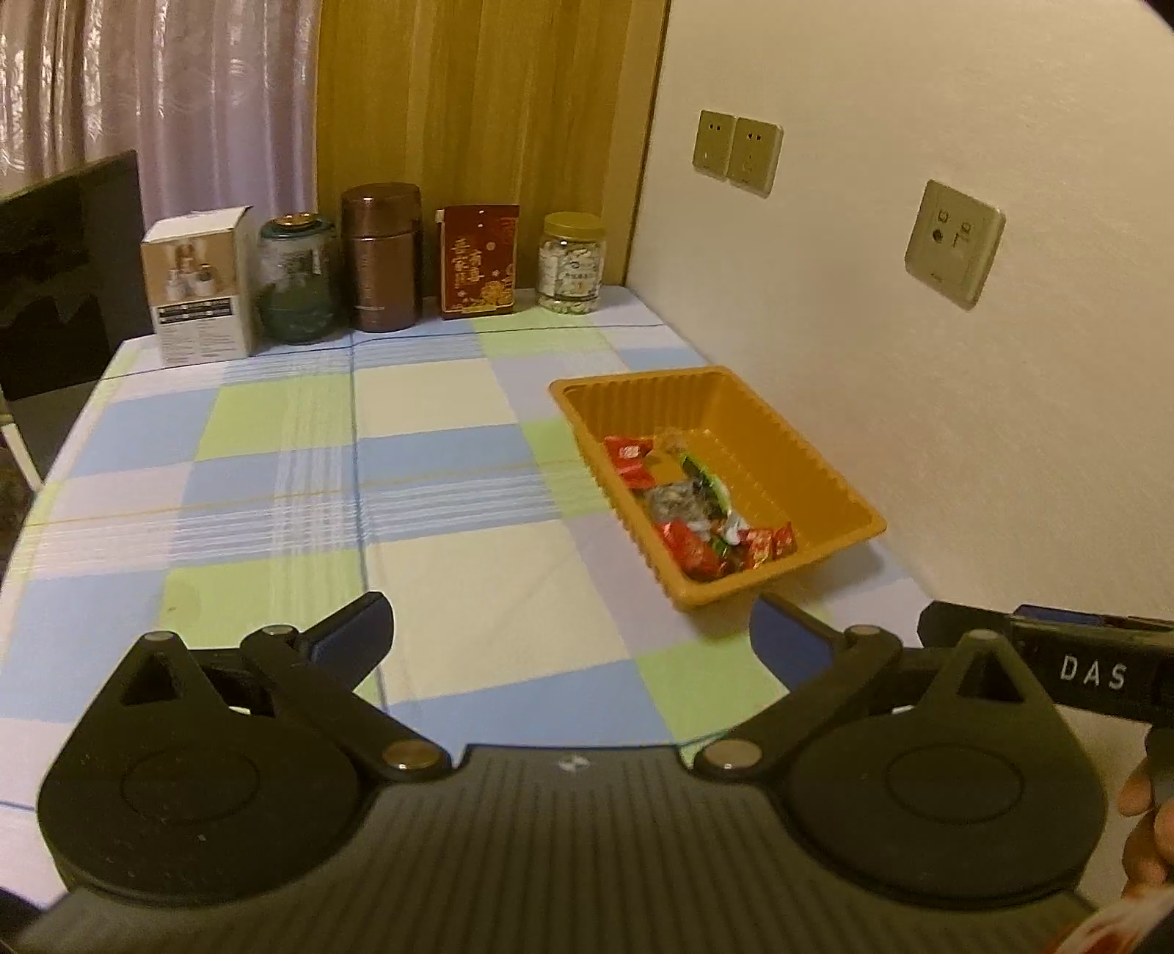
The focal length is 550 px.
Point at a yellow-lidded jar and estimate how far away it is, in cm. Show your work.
Pixel: (572, 263)
Edges: (539, 261), (604, 264)
Size in the image = √((604 − 539)² + (264 − 261)²) = 65 px
True size ≈ 9.5 cm
Depth = focal length × true size / size in the image = 550 × 9.5 / 65 = 80.4 cm
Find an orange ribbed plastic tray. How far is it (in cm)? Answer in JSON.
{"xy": [807, 470], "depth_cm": 47.5}
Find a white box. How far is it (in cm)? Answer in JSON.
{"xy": [197, 290], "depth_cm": 54.0}
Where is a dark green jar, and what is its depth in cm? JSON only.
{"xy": [298, 282], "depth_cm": 61.4}
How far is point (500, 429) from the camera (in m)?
0.561
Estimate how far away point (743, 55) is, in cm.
51.8
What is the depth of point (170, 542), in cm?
38.1
